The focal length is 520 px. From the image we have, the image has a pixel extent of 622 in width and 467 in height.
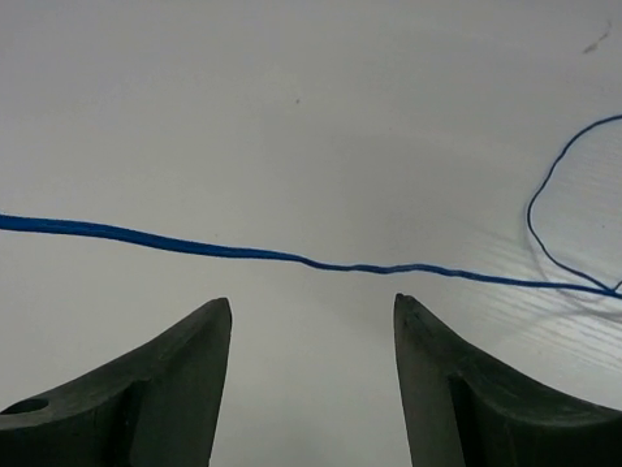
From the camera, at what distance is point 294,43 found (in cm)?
35.1

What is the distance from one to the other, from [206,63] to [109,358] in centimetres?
21.0

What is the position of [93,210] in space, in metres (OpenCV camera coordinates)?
(-0.150, -0.016, 0.358)

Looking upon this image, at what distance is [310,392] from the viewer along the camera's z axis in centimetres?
27.6

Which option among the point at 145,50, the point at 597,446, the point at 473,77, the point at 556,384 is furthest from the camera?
the point at 145,50

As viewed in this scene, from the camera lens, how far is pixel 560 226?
0.263 meters

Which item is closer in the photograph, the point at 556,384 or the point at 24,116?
the point at 556,384

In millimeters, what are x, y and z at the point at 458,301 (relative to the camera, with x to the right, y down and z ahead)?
(78, 36, 267)

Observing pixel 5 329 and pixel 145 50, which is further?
pixel 145 50

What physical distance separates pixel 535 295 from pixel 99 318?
0.854ft

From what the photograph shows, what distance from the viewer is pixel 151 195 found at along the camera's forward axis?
34.7 centimetres

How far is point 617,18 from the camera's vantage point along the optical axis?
0.289m

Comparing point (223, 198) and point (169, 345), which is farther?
point (223, 198)

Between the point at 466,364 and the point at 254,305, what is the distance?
0.219 metres

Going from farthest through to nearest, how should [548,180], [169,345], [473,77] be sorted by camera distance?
[473,77], [548,180], [169,345]

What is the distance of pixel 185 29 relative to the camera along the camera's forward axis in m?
0.386

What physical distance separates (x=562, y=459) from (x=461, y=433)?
0.029 meters

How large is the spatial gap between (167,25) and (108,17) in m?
0.059

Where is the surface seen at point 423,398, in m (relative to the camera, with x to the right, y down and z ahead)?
(0.023, 0.033, 0.103)

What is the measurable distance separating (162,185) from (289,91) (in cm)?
10.5

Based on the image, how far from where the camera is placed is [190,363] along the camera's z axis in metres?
0.106

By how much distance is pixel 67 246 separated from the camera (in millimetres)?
356

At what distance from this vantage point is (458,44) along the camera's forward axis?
1.029ft
